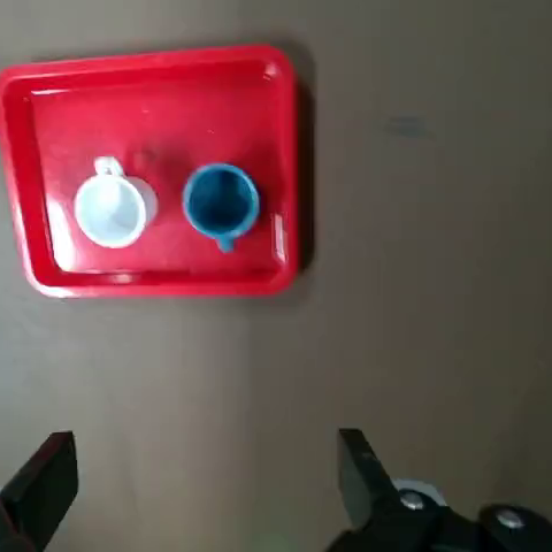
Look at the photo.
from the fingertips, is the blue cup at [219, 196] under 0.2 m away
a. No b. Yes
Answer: a. No
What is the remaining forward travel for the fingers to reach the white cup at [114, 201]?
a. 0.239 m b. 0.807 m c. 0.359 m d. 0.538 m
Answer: c. 0.359 m
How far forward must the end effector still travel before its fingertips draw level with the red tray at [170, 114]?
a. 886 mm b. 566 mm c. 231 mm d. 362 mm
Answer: d. 362 mm
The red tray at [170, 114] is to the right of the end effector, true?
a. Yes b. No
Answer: b. No
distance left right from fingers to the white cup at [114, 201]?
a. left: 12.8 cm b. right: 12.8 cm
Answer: a. left: 12.8 cm
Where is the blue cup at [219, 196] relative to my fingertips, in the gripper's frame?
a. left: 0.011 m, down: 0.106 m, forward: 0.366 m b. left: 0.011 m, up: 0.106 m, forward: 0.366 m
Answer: b. left: 0.011 m, up: 0.106 m, forward: 0.366 m
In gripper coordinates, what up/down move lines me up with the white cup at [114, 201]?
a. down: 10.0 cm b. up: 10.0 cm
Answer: b. up: 10.0 cm
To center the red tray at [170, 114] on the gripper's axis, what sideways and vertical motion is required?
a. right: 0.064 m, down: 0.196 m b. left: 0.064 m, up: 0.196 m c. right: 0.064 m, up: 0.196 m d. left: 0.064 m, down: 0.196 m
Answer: b. left: 0.064 m, up: 0.196 m
